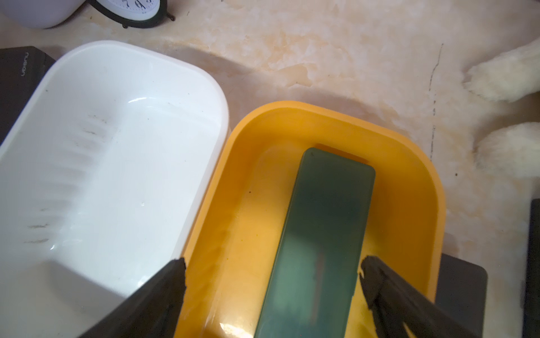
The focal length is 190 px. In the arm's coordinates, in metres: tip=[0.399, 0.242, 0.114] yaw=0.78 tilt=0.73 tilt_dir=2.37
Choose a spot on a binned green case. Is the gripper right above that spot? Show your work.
Binned green case: at (310, 291)
Spot straight below the gripper: (274, 251)
Offset right in the image ≈ 0.031 m
Offset up in the image ≈ -0.029 m
Image right, in the arm's axes = (cos(yaw), sin(yaw)) = (cos(0.78), sin(0.78)) = (0.711, 0.703)
Image up, in the arm's axes = (-sin(yaw), cos(yaw)) = (-0.703, 0.711)
Move = offset right · image right + offset up · image up = 0.031 · (0.711, 0.703) + (-0.029) · (-0.703, 0.711) = (0.042, 0.001) m
Target = tip + move = (0.399, 0.242) + (0.042, 0.001) = (0.441, 0.243) m
Distance to move = √(0.042² + 0.001²) = 0.042 m
Lined up (within 0.02 m)? 0.042 ≥ 0.02, so no
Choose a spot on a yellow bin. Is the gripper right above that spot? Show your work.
Yellow bin: at (231, 247)
Spot straight below the gripper: (274, 251)
Offset right in the image ≈ -0.043 m
Offset up in the image ≈ 0.000 m
Image right, in the arm's axes = (cos(yaw), sin(yaw)) = (cos(0.78), sin(0.78)) = (0.711, 0.703)
Image up, in the arm's axes = (-sin(yaw), cos(yaw)) = (-0.703, 0.711)
Move = offset right · image right + offset up · image up = -0.043 · (0.711, 0.703) + 0.000 · (-0.703, 0.711) = (-0.031, -0.030) m
Target = tip + move = (0.399, 0.242) + (-0.031, -0.030) = (0.368, 0.212) m
Distance to move = √((-0.031)² + (-0.030)²) = 0.043 m
Lined up (within 0.02 m)? 0.043 ≥ 0.02, so no
